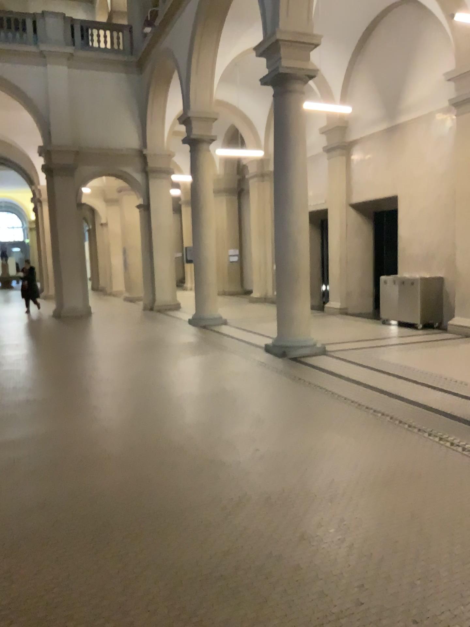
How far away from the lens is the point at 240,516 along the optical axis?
318 centimetres

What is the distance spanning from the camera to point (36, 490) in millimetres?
3641

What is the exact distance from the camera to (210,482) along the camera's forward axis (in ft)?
12.0

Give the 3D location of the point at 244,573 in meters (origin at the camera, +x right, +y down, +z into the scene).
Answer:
(0.05, 1.33, 2.62)

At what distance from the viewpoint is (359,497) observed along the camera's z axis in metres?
3.39

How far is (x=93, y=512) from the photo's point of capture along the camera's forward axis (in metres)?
3.30

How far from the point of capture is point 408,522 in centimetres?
307

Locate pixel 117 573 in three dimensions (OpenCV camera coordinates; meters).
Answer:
(-0.59, 1.35, 2.66)

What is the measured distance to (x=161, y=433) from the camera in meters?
4.70

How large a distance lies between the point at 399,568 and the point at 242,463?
1.57m

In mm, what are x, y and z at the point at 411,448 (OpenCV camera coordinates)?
(1417, 1131, 4199)

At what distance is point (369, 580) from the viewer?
2539 millimetres

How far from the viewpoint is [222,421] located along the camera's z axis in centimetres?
498

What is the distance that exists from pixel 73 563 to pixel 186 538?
1.99ft
